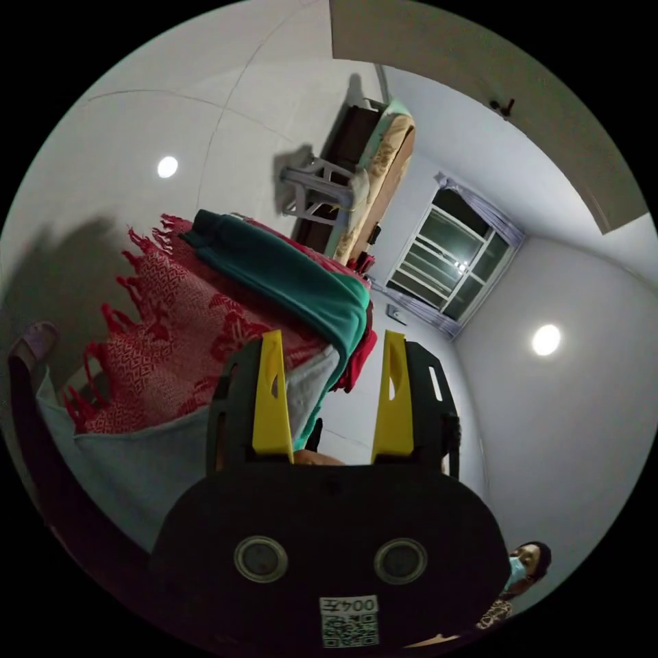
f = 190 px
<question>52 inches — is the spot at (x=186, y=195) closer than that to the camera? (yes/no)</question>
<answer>Yes.</answer>
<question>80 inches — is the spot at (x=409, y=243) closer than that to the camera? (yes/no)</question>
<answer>No.</answer>
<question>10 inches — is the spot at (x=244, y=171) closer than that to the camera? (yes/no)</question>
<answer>No.</answer>
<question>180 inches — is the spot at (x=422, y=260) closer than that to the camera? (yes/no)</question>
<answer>Yes.</answer>
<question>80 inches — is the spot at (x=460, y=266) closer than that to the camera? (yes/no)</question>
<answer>No.</answer>
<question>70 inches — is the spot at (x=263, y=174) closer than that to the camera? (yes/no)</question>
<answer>Yes.</answer>
